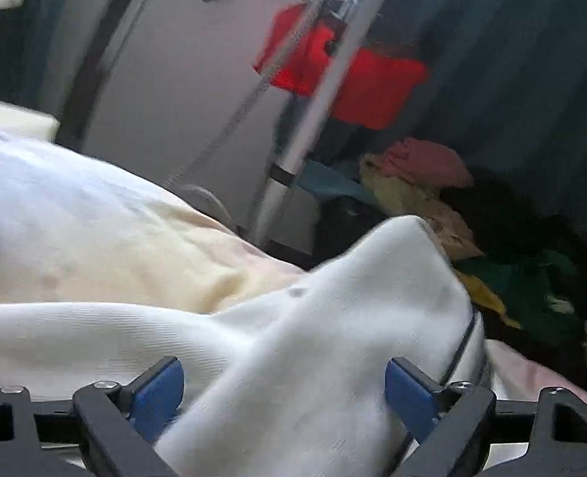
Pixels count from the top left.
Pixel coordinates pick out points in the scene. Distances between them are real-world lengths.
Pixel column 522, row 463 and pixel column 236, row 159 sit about 97 centimetres from each other.
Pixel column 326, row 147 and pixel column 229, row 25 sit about 49 centimetres from each other.
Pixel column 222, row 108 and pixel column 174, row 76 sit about 19 centimetres from each other.
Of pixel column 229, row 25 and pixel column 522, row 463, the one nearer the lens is pixel column 522, row 463.
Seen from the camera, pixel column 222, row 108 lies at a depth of 129 centimetres.
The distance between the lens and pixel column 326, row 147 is 116 centimetres.
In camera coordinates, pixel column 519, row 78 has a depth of 113 centimetres.
